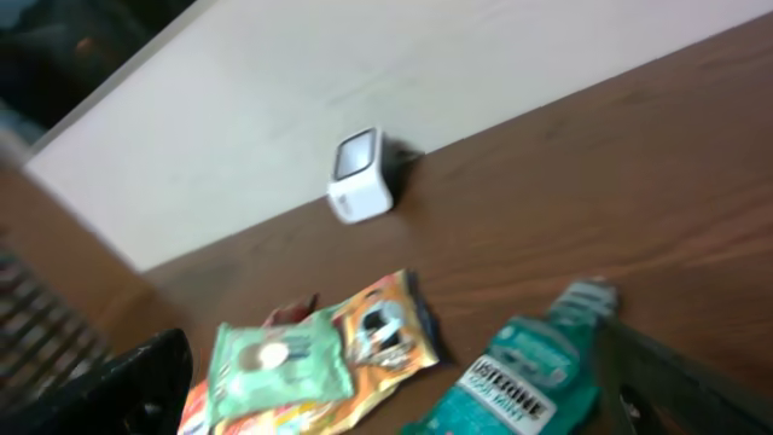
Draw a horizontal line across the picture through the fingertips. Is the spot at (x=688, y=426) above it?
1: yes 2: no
2
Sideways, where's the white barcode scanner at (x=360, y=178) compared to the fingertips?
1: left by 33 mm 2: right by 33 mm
1
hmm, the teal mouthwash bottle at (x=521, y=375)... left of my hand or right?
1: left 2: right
2
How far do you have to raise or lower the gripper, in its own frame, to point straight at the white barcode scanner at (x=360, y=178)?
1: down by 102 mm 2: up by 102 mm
1
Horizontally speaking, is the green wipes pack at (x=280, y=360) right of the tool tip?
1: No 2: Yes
1
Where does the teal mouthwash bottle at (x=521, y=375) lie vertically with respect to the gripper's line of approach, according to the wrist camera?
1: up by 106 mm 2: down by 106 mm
2
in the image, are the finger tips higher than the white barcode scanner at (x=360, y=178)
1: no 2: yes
1
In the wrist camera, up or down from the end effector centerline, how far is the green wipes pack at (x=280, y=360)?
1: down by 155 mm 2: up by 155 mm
1
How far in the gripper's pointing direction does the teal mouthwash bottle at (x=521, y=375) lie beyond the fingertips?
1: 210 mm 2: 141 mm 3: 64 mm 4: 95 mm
4
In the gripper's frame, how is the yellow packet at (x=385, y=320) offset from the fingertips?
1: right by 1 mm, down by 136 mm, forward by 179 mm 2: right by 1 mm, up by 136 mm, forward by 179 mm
1
